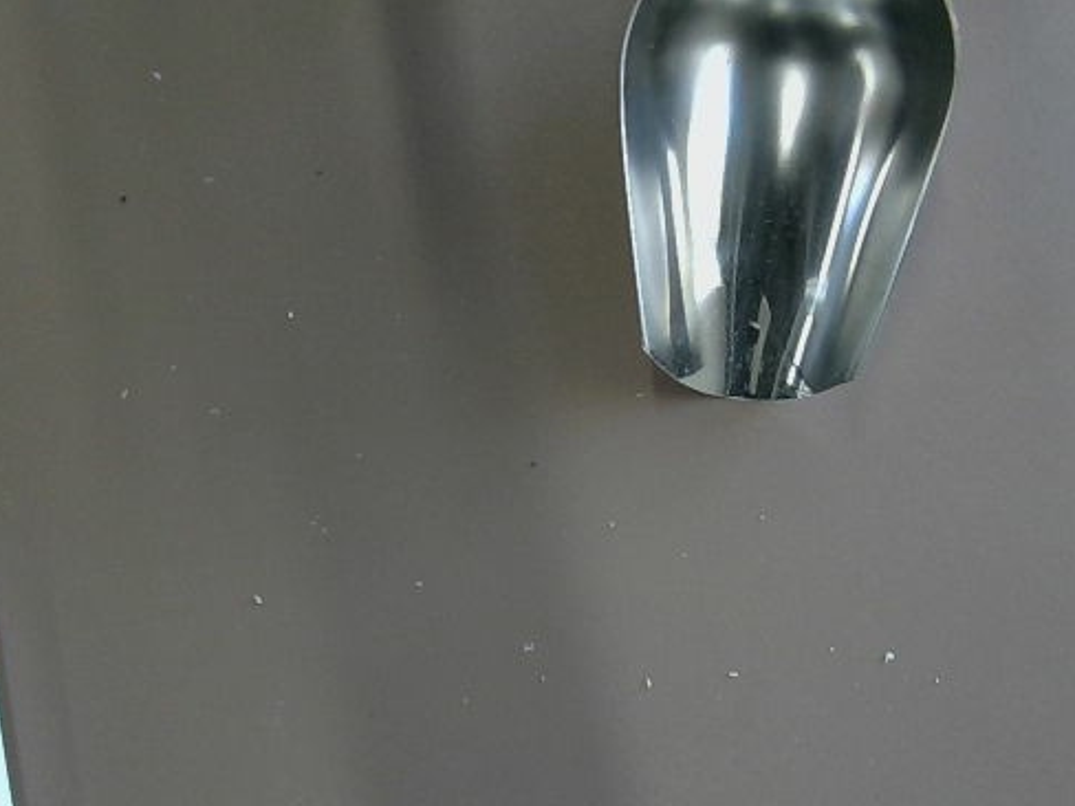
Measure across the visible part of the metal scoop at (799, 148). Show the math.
Real span ~ 9.3 cm
Endpoints: (622, 139), (934, 155)
Span in the image = sqrt((934 - 622)**2 + (155 - 139)**2) = 312 px
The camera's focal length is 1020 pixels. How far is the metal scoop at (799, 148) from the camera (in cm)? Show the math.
Distance = focal length * real span / span in the image = 1020 * 9.3 / 312 = 30.4 cm
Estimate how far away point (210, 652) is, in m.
0.35
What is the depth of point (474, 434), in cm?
34.5
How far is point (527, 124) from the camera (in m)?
0.34
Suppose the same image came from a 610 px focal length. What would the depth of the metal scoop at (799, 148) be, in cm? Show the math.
Distance = focal length * real span / span in the image = 610 * 9.3 / 312 = 18.2 cm
